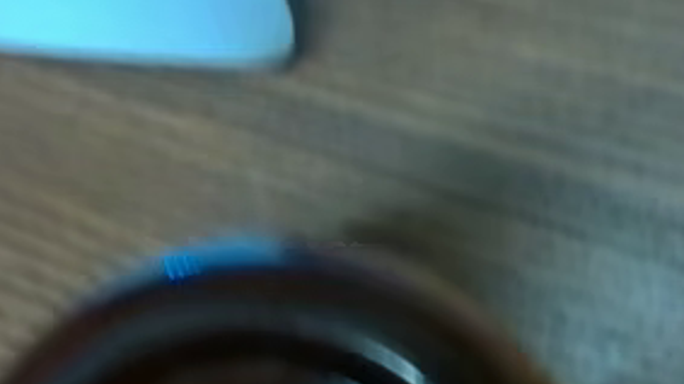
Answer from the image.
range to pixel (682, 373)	141 millimetres
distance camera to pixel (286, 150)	161 millimetres
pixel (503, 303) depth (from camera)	148 millimetres
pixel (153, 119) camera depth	167 millimetres
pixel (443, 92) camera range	157 millimetres
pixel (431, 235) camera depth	153 millimetres
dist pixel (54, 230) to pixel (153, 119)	31 millimetres
